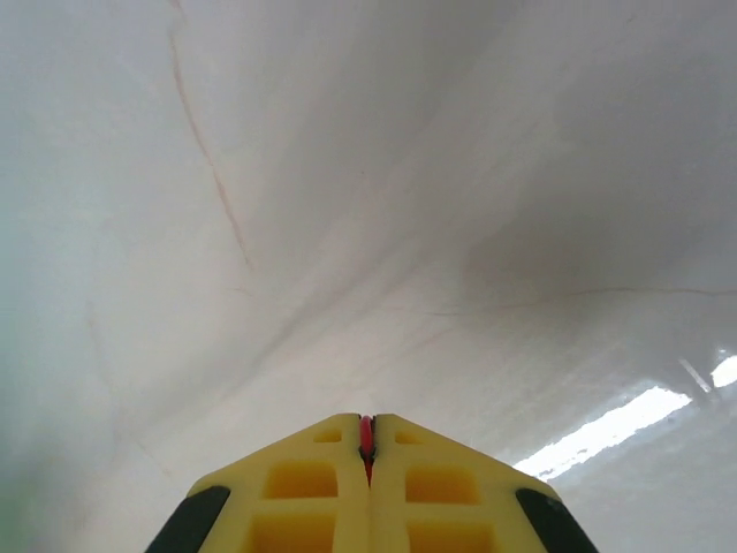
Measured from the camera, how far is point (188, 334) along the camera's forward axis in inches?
6.68

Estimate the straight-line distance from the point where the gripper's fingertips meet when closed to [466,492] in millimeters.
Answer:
28

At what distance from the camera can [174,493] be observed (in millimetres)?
206

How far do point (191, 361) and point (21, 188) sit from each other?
11.1 cm

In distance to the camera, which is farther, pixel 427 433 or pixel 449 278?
pixel 449 278

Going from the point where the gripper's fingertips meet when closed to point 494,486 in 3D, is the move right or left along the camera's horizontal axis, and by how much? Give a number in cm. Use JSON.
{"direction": "right", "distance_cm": 1.7}

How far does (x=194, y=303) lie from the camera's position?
163 millimetres

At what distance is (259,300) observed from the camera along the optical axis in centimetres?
14.8

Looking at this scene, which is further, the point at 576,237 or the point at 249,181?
the point at 249,181

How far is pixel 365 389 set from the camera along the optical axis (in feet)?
0.453

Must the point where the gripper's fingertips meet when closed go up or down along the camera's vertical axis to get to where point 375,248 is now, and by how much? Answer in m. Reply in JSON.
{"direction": "up", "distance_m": 0.041}

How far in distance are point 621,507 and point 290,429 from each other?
102mm

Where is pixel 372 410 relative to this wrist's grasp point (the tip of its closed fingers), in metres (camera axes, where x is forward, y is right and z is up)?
(0.045, 0.001, -0.008)

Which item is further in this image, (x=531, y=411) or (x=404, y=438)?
(x=531, y=411)

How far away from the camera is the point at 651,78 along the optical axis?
8.5cm

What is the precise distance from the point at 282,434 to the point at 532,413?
0.290 feet

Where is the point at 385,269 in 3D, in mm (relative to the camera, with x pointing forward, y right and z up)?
(123, 5, 2)

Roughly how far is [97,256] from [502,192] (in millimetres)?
161

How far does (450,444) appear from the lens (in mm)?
78

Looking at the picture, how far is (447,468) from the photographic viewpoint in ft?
0.234

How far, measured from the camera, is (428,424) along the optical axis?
13.1 cm

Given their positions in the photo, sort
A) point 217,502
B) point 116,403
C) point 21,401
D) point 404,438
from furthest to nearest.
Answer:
point 21,401, point 116,403, point 404,438, point 217,502

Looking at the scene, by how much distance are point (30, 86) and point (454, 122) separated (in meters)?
0.168

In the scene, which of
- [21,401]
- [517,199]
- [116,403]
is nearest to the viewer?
[517,199]

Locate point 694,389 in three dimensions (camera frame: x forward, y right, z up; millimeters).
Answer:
(97, 71, -25)

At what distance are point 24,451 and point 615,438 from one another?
0.321 meters

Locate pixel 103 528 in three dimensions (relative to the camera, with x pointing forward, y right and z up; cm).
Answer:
(25.3, -14.8, -14.2)
